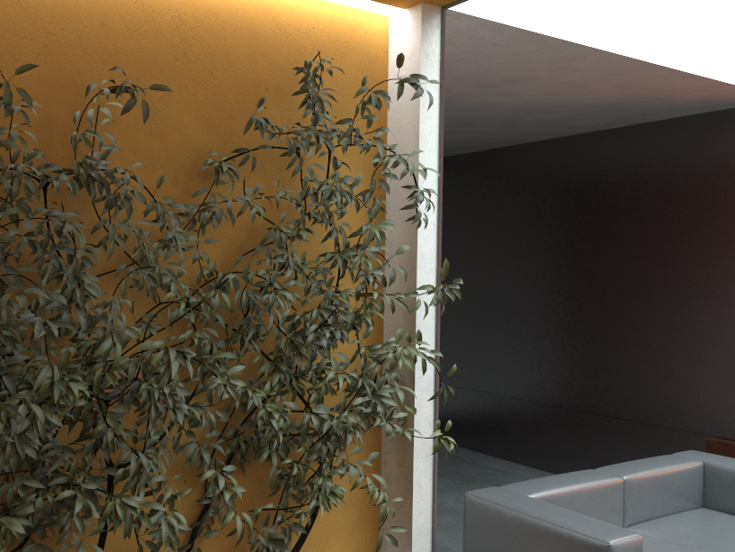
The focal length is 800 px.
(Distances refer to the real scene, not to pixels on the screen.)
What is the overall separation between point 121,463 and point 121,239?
822mm

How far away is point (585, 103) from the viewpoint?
5.71 meters

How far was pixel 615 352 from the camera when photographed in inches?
260

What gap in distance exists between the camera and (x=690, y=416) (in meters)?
6.04

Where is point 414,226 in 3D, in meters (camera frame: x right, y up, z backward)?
(0.21, 0.23, -3.67)

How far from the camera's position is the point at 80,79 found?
3022 millimetres

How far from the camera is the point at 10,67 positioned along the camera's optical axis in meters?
2.88

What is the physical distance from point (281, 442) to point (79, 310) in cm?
96

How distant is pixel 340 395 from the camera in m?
3.72

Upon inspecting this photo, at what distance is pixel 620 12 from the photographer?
4447mm

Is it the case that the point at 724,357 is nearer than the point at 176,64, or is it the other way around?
the point at 176,64

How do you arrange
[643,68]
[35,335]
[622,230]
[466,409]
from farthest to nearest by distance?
[466,409] > [622,230] > [643,68] > [35,335]

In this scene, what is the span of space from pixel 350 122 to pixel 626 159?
3573mm

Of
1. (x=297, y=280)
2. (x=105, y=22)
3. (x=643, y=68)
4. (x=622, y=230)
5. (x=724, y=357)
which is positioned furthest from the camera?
(x=622, y=230)

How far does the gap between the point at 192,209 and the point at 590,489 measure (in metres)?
2.61

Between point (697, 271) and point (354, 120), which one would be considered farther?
point (697, 271)

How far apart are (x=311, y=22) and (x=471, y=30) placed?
0.91m

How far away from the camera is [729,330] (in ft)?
19.0

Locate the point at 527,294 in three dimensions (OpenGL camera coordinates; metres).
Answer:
(1.48, -0.17, -7.42)

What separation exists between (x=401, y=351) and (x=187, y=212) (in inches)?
41.3

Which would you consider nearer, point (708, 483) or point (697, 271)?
point (708, 483)

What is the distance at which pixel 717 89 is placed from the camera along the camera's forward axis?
5236 millimetres

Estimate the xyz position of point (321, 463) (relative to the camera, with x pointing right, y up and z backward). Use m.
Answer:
(-0.19, -0.77, -3.27)
